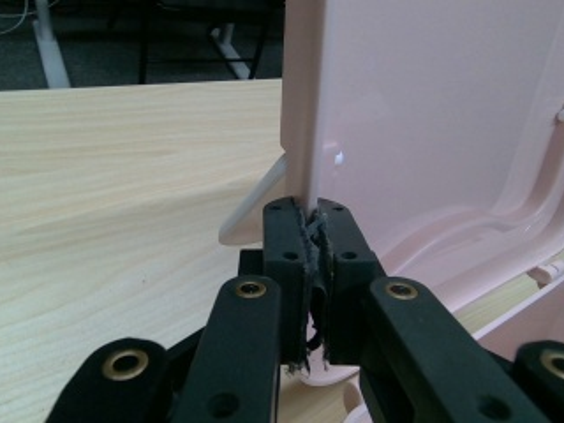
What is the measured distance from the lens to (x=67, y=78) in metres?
1.331

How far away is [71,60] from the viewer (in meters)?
1.428

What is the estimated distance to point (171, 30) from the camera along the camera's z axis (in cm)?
179.6

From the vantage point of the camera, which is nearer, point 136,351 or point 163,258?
point 136,351

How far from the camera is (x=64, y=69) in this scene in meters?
1.344

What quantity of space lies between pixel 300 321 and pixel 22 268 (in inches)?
10.09

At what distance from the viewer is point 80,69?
141.0 centimetres

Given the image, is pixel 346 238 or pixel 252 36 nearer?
pixel 346 238

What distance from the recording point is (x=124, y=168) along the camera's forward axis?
13.64 inches

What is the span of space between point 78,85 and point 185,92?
1136 millimetres

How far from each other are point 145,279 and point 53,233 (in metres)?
0.078

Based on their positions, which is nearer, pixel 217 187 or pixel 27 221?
pixel 27 221

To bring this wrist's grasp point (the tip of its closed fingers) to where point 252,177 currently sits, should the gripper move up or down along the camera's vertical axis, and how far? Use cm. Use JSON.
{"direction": "up", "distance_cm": 4.2}

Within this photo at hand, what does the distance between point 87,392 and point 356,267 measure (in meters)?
0.053

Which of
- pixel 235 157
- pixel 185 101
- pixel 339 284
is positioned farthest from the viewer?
pixel 185 101

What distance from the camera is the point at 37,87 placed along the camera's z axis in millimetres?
1288

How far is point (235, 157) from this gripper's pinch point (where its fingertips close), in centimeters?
30.1

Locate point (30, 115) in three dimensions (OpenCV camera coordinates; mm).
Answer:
(-239, -91, 354)

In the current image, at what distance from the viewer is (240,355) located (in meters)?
0.057

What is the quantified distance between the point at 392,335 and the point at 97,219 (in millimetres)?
292

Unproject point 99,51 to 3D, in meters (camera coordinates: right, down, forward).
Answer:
(-0.737, -0.644, 1.515)

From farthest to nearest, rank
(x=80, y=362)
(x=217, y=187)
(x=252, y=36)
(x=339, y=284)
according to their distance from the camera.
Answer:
(x=252, y=36), (x=217, y=187), (x=80, y=362), (x=339, y=284)

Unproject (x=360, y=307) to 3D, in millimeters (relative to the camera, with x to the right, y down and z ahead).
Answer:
(17, 20, 81)

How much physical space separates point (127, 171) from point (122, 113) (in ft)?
0.285

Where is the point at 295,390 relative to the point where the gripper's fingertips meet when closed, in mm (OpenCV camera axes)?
(3, 115, 148)

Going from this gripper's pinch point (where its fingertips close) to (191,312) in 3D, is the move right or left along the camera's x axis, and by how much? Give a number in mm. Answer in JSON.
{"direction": "left", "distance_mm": 72}

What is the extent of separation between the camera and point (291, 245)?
8.7 centimetres
